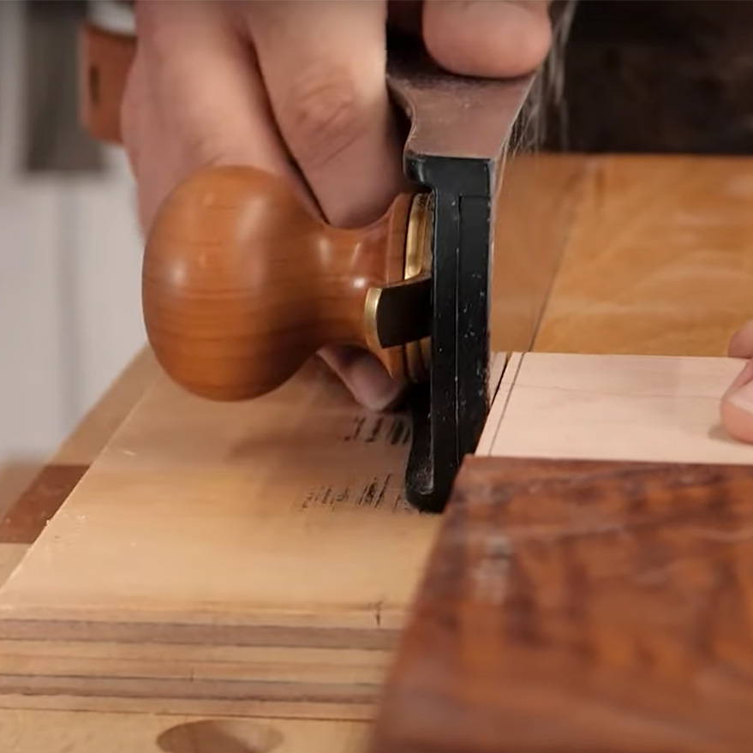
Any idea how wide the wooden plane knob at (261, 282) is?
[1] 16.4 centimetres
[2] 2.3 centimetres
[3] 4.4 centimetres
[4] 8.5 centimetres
[3] 4.4 centimetres
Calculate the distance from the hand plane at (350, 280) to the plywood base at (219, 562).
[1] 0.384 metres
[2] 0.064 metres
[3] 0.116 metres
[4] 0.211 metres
[2] 0.064 metres
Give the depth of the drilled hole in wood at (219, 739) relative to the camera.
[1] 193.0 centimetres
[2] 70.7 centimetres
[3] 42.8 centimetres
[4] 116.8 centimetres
[3] 42.8 centimetres
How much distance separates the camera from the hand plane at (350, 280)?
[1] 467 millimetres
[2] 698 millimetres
[1] 467 millimetres
